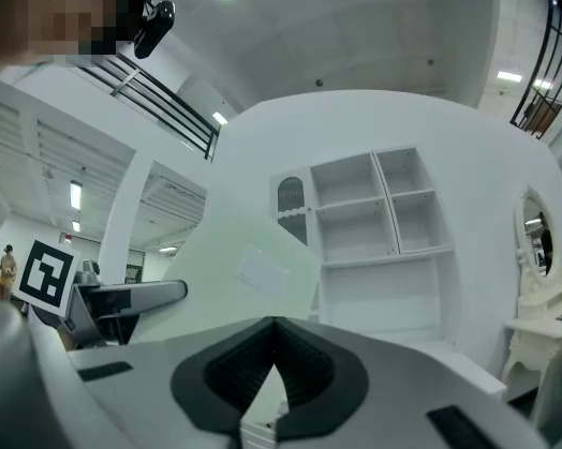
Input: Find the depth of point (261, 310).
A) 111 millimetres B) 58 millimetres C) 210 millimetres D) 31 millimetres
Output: C) 210 millimetres
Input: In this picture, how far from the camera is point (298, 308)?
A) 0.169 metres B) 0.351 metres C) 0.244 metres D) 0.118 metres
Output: C) 0.244 metres
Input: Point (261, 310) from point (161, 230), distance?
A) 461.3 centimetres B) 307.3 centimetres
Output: A) 461.3 centimetres
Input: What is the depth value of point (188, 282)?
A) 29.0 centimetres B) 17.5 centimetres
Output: B) 17.5 centimetres
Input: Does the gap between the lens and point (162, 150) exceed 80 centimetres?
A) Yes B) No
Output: A) Yes
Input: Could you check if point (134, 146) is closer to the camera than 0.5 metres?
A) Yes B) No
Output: B) No
